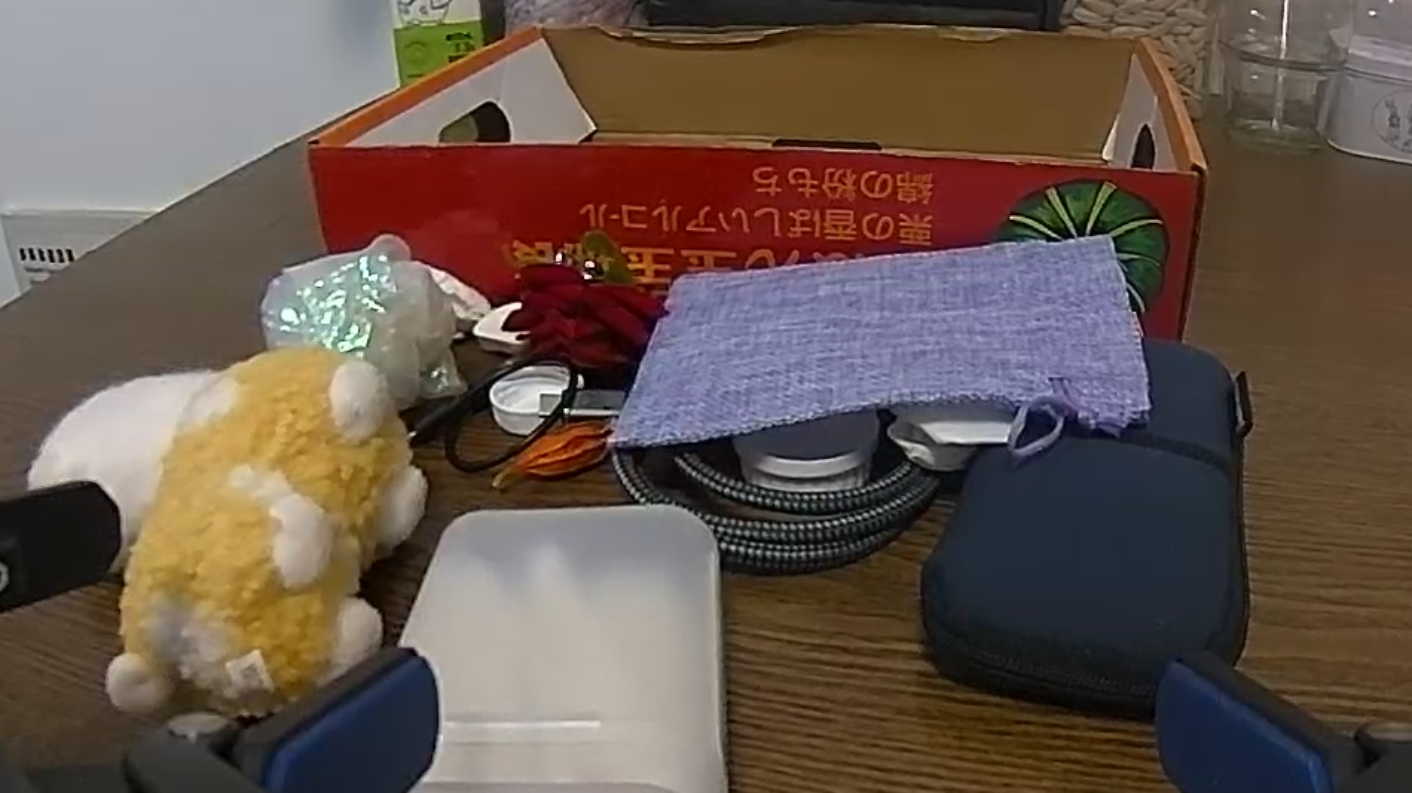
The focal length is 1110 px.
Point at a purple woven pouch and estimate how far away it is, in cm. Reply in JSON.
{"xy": [1002, 321], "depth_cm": 30.7}
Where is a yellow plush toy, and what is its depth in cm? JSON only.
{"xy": [292, 475], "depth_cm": 23.6}
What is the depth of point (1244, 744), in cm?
10.4
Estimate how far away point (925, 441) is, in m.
0.29
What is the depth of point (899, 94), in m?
0.57
